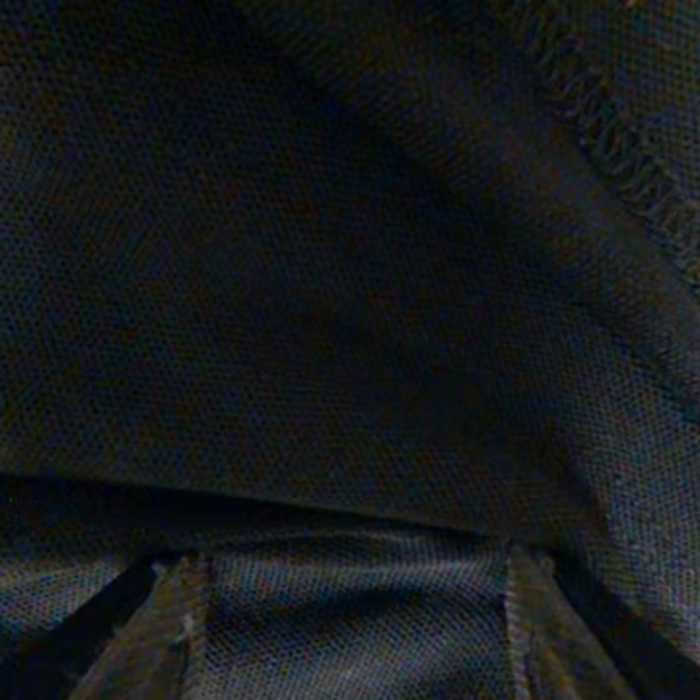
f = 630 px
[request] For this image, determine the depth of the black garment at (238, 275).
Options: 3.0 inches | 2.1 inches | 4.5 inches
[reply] 3.0 inches
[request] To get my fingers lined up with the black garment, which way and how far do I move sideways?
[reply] Left by 0.6 inches.
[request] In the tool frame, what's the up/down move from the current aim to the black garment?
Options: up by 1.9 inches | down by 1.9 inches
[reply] up by 1.9 inches
